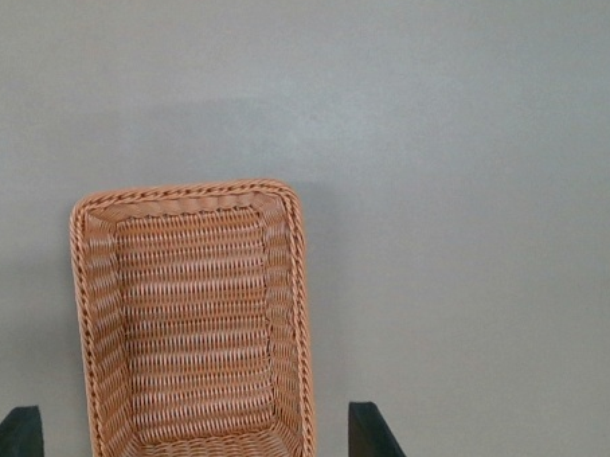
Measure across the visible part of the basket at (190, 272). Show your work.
Real size ≈ 24.4 cm
Opposite edges: (82, 348), (307, 330)
Apparent size = √((307 − 82)² + (348 − 330)²) = 226 px
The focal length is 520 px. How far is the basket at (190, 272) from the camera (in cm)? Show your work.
Distance = focal length × real size / apparent size = 520 × 24.4 / 226 = 56.1 cm
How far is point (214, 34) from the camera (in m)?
0.587
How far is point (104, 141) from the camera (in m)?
0.596
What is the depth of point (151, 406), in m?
0.620
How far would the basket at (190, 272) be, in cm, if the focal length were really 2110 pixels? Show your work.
Distance = focal length × real size / apparent size = 2110 × 24.4 / 226 = 227.8 cm
